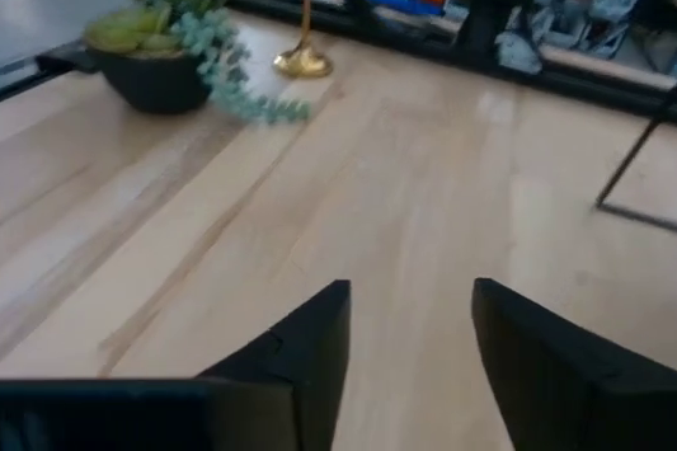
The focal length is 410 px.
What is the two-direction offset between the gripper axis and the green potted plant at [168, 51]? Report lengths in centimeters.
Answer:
16.7 cm left, 7.2 cm up
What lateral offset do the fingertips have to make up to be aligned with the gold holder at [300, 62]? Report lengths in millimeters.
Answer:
90 mm left
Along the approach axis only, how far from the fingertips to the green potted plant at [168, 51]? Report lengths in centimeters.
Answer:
24.4 cm
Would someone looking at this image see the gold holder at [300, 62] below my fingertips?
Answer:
no
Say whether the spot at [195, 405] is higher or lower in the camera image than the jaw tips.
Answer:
lower
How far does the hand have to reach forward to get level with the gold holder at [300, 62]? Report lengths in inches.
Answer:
15.5 in
